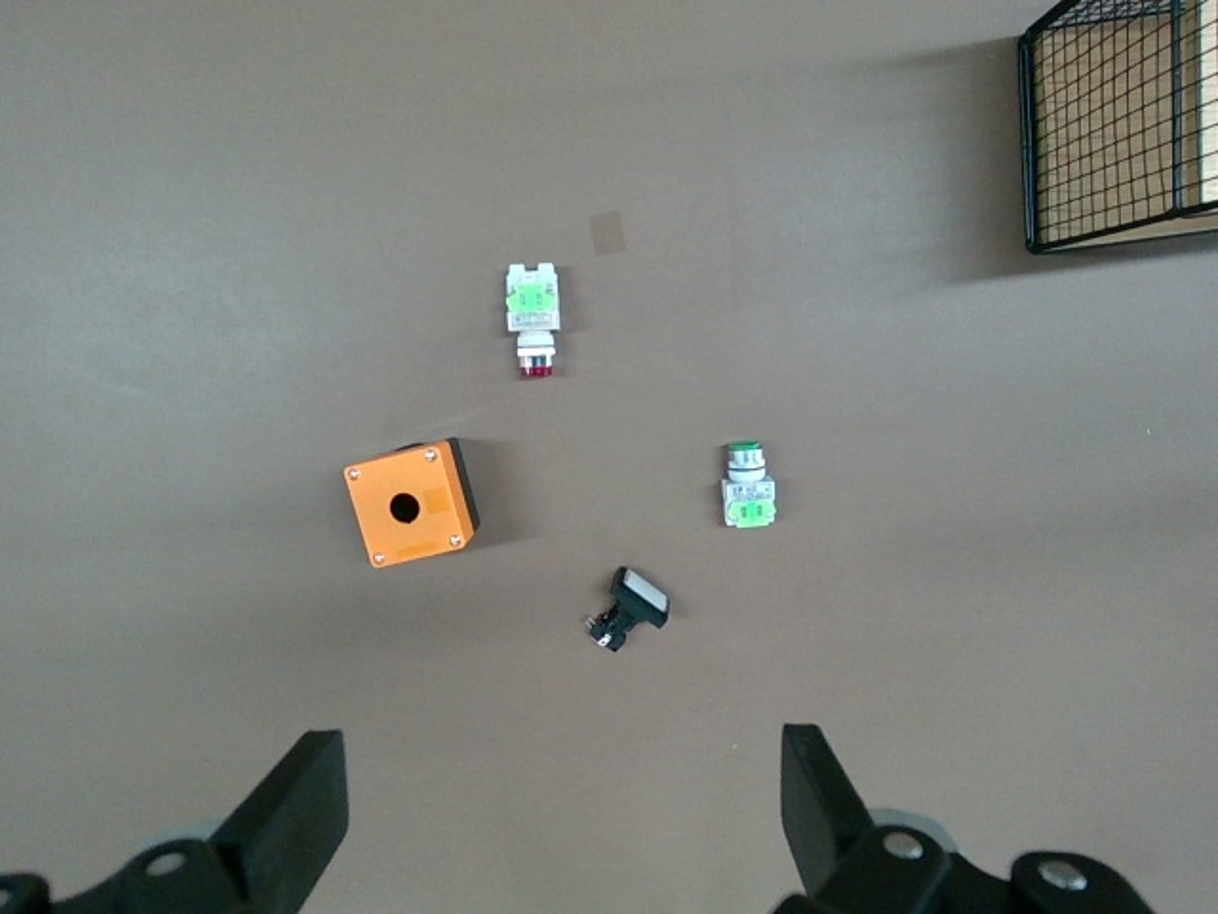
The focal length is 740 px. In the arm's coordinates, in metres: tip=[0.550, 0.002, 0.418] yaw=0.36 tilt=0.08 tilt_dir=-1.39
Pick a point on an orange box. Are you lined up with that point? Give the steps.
Orange box: at (412, 496)
Going straight down, the gripper lands at: (609, 454)
Error right in the image ≈ -0.143 m
Error up in the image ≈ -0.020 m
Image right, in the arm's axes = (cos(yaw), sin(yaw)) = (cos(0.36), sin(0.36)) = (0.936, 0.352)
Image up, in the arm's axes = (-sin(yaw), cos(yaw)) = (-0.352, 0.936)
Move = error right · image right + error up · image up = -0.143 · (0.936, 0.352) + (-0.020) · (-0.352, 0.936) = (-0.127, -0.069) m
Goal = tip + move = (0.550, 0.002) + (-0.127, -0.069) = (0.423, -0.067) m
Distance to move = √((-0.127)² + (-0.069)²) = 0.145 m
Lined up (within 0.02 m)? 0.145 ≥ 0.02, so no
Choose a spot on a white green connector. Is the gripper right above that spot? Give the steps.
White green connector: at (746, 486)
Going straight down, the gripper lands at: (609, 454)
Error right in the image ≈ 0.104 m
Error up in the image ≈ -0.022 m
Image right, in the arm's axes = (cos(yaw), sin(yaw)) = (cos(0.36), sin(0.36)) = (0.936, 0.352)
Image up, in the arm's axes = (-sin(yaw), cos(yaw)) = (-0.352, 0.936)
Move = error right · image right + error up · image up = 0.104 · (0.936, 0.352) + (-0.022) · (-0.352, 0.936) = (0.105, 0.016) m
Goal = tip + move = (0.550, 0.002) + (0.105, 0.016) = (0.655, 0.018) m
Distance to move = √(0.105² + 0.016²) = 0.106 m
Lined up (within 0.02 m)? 0.106 ≥ 0.02, so no
